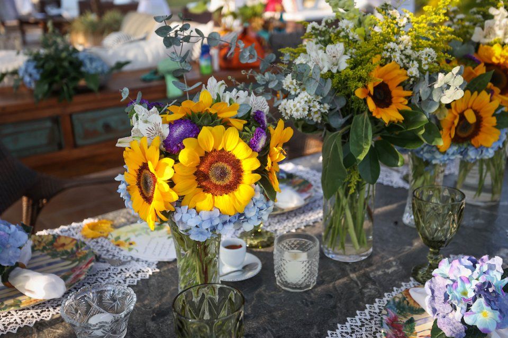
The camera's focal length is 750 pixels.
| breadth of the sunflower bouquet at (x=203, y=170) | 0.25 m |
| breadth of the green glass goblet at (x=435, y=222) | 0.08 m |
| breadth of the crystal glass tumbler at (x=296, y=261) | 0.08 m |
| breadth of the glass vase at (x=348, y=222) | 0.09 m |
| longest side of the green glass goblet at (x=435, y=222) | 0.17 m |
